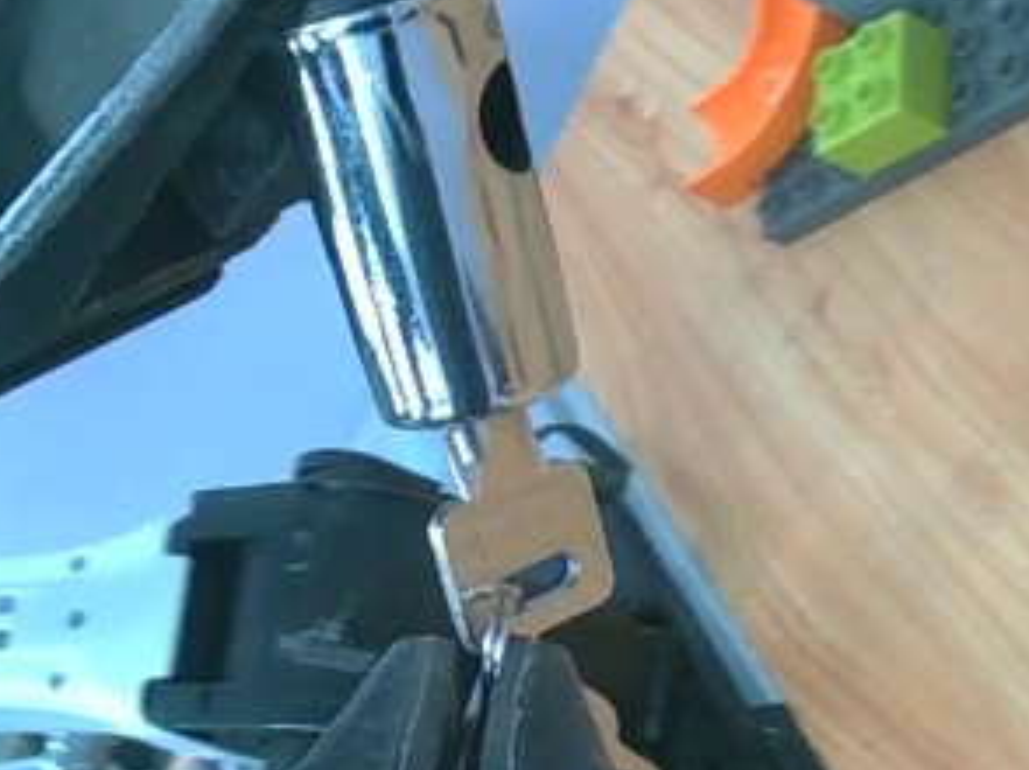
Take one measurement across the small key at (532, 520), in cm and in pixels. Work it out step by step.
Physical size ≈ 1.6 cm
Opposite edges: (437, 546), (592, 504)
Size in the image = √((592 - 437)² + (546 - 504)²) = 161 px
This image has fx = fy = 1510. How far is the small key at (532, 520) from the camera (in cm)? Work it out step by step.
Distance = focal length · physical size / size in the image = 1510 · 1.6 / 161 = 15.0 cm
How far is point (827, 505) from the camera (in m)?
0.423
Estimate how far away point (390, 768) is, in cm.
10.5
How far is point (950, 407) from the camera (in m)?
0.389
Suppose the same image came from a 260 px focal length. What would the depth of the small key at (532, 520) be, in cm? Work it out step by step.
Distance = focal length · physical size / size in the image = 260 · 1.6 / 161 = 2.6 cm
